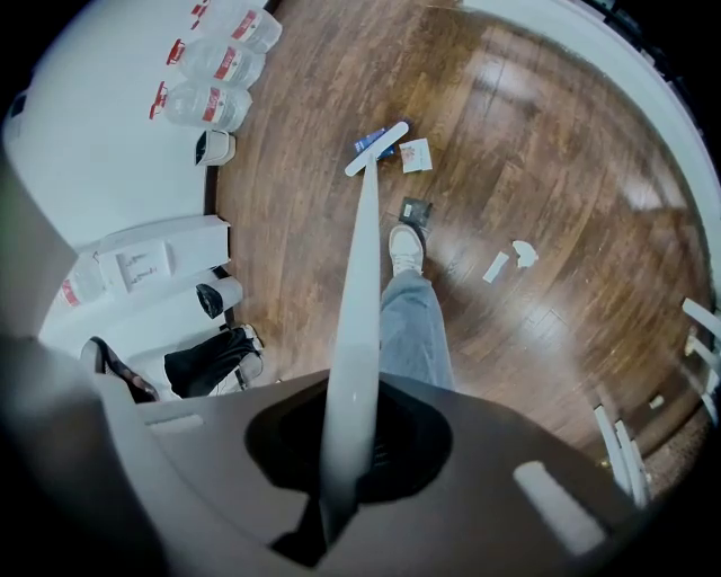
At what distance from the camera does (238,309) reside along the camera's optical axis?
1.366 metres

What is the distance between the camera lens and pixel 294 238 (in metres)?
0.756

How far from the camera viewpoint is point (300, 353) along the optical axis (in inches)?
43.53

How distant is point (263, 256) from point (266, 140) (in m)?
0.629

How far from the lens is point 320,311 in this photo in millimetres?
852

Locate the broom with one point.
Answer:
(366,214)

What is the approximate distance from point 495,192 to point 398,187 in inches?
11.61

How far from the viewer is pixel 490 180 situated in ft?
1.202

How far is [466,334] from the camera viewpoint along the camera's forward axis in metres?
0.557

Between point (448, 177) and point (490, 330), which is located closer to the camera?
point (448, 177)

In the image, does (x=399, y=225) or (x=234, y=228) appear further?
(x=234, y=228)

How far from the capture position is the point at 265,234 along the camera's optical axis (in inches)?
33.27

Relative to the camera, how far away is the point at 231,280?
1147 millimetres

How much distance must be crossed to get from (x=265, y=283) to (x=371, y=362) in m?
1.087

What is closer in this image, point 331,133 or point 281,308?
point 331,133

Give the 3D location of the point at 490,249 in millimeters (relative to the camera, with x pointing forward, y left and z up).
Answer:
(435, -408, 109)

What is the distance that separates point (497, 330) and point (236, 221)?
58.72 inches

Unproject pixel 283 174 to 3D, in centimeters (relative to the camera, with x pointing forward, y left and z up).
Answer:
(65.8, 33.7, 50.8)
